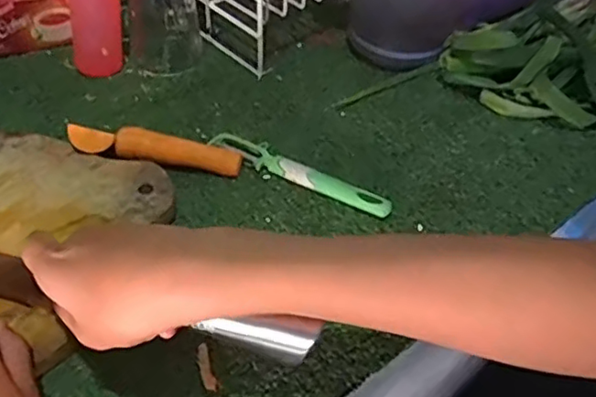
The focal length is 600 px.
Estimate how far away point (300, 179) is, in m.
0.523
